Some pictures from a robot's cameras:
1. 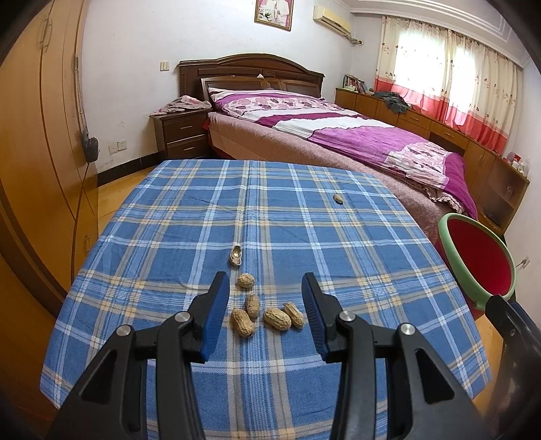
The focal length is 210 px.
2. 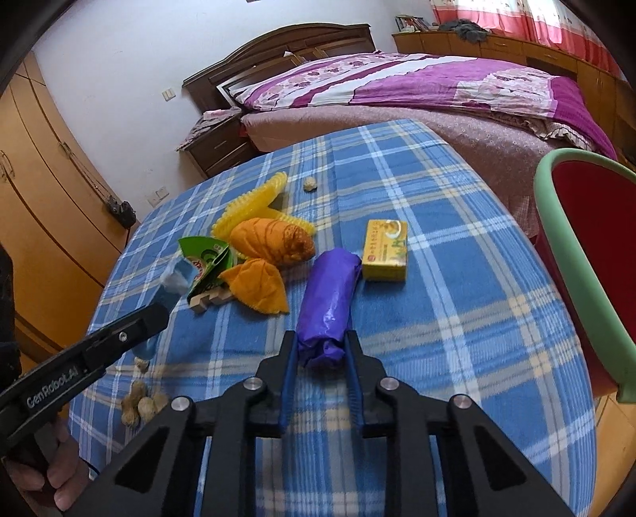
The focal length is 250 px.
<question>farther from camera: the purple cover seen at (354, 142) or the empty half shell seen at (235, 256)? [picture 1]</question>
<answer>The purple cover.</answer>
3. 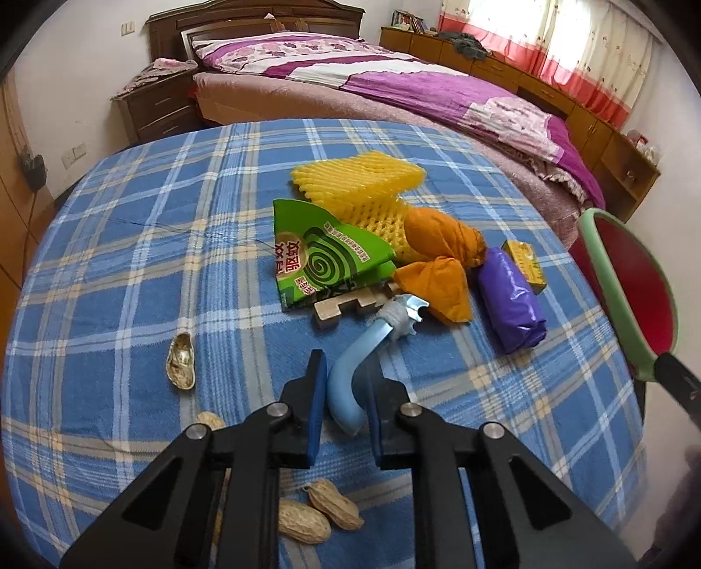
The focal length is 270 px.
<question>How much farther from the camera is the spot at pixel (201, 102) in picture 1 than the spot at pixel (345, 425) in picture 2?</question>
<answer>142 centimeters.</answer>
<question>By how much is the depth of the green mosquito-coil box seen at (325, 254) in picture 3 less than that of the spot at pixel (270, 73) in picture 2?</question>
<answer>131 centimeters.</answer>
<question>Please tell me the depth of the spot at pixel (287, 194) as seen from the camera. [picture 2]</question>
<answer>26 centimeters.</answer>
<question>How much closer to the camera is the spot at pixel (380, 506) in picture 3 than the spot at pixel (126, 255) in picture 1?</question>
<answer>14 centimeters.</answer>
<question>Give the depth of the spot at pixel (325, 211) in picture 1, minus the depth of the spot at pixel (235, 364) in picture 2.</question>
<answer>20 centimeters.</answer>
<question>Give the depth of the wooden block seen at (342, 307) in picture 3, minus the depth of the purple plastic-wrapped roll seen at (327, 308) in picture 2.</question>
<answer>2 centimeters.</answer>
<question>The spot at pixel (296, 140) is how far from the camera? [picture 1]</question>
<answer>104 centimeters.</answer>
